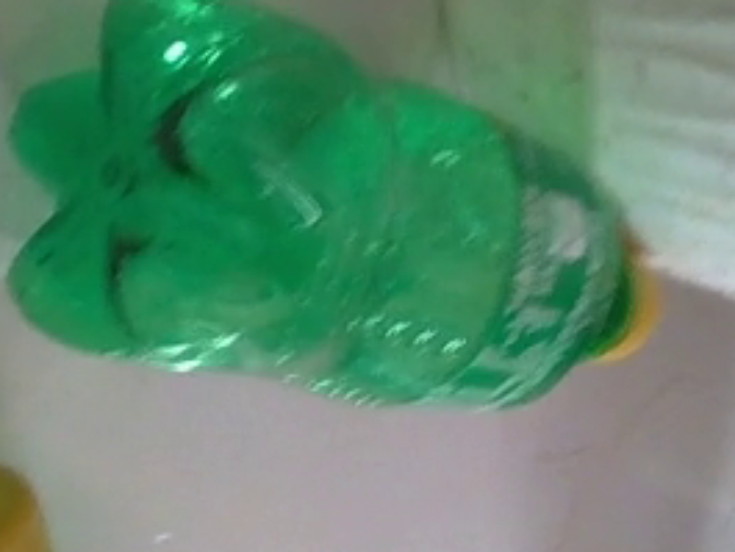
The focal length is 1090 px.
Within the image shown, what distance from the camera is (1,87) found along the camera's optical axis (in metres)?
0.17

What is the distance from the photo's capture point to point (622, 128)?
229mm

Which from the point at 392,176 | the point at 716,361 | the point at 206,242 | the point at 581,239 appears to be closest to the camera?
the point at 206,242

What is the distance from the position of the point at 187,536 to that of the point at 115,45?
0.12m

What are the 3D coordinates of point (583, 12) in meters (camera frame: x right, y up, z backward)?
(0.042, 0.052, -0.218)

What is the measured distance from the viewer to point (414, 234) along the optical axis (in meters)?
0.17

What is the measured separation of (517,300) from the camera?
0.19 meters

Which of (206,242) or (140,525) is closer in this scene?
(206,242)

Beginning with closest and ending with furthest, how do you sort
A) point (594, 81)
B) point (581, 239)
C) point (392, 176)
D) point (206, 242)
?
1. point (206, 242)
2. point (392, 176)
3. point (581, 239)
4. point (594, 81)

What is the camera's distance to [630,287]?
25.5 cm

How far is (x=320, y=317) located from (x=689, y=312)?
248 mm

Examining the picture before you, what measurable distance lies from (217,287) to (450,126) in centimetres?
5.6

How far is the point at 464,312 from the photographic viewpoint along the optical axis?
7.21 inches

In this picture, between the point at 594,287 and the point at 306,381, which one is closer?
the point at 306,381

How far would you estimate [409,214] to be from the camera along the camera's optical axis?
0.17 metres

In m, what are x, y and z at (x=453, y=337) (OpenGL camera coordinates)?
(0.014, -0.010, -0.183)

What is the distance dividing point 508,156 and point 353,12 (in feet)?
0.18

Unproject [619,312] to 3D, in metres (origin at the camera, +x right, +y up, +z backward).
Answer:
(0.057, -0.008, -0.252)

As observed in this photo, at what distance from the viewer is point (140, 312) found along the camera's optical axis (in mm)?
151

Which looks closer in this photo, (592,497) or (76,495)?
(76,495)

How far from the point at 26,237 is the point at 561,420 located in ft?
0.65

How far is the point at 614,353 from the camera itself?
262 millimetres

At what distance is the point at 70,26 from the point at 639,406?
25.2cm
